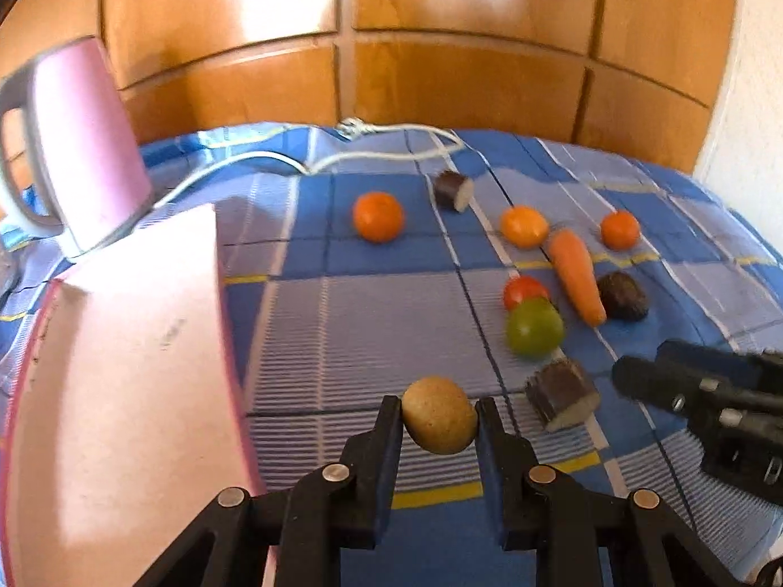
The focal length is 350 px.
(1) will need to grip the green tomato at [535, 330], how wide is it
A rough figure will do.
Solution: 3 centimetres.
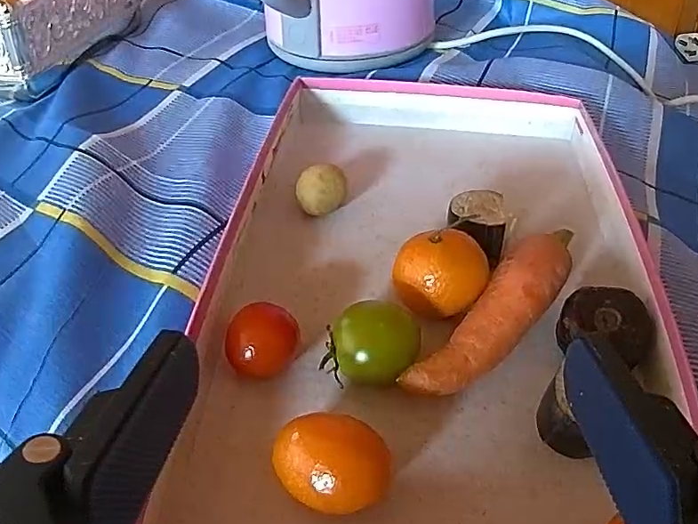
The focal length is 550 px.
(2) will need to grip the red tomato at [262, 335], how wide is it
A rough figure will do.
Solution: 3 centimetres.
